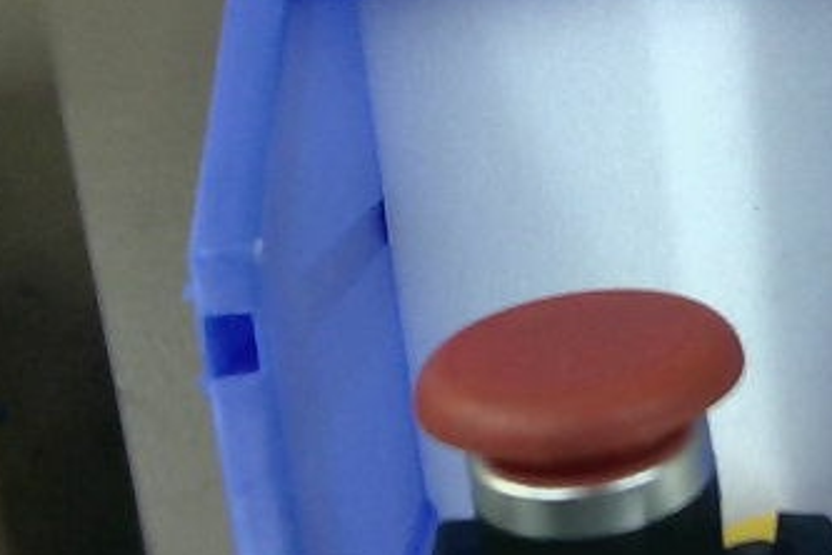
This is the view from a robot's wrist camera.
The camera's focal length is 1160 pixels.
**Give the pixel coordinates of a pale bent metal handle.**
can't see any pale bent metal handle

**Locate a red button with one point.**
x=583, y=381

